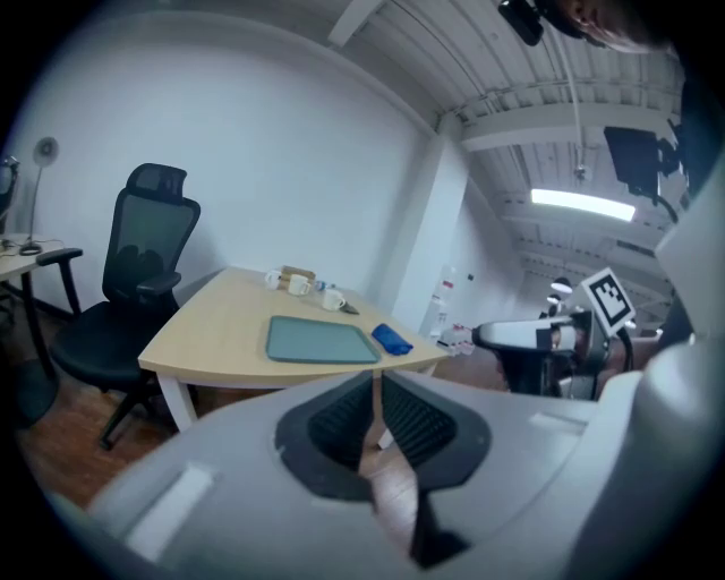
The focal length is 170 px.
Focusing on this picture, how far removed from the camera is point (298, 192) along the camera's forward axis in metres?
1.060

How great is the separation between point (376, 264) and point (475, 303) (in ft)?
8.352

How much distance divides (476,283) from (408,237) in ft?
7.081

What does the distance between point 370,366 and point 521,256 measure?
5.492 meters

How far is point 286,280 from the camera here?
1.081m

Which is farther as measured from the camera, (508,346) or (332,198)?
(332,198)

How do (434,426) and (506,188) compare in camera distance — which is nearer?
(434,426)

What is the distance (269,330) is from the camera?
46.3cm

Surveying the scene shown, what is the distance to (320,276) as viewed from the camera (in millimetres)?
1331

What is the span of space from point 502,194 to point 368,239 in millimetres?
2745

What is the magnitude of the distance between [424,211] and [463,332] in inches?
85.97

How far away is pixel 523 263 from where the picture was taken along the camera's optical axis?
397.7cm

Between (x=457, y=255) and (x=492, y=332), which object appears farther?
(x=457, y=255)

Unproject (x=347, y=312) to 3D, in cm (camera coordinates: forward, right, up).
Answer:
(87.0, -10.6, -12.6)

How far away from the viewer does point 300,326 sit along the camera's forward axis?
56.4 centimetres

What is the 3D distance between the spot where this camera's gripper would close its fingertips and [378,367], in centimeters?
40.2

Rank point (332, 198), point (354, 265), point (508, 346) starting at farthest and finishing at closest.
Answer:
point (354, 265), point (332, 198), point (508, 346)

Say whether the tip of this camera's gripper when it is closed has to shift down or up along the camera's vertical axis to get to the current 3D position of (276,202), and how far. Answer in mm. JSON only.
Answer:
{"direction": "up", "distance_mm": 640}

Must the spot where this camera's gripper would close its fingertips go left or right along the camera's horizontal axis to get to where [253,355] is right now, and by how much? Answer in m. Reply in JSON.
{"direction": "left", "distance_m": 0.277}

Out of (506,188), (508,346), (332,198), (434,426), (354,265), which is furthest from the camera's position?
(506,188)

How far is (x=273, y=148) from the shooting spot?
0.871 m

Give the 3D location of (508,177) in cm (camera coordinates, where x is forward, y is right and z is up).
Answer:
(184.3, 210.1, 166.0)

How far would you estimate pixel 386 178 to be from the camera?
1369mm

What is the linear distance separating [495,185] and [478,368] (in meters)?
3.030

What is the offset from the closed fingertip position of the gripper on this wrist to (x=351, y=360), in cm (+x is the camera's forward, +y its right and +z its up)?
(34.4, -5.3, -15.2)

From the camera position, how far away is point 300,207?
110.6cm

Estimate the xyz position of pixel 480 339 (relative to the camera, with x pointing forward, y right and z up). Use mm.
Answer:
(148, 113, -51)
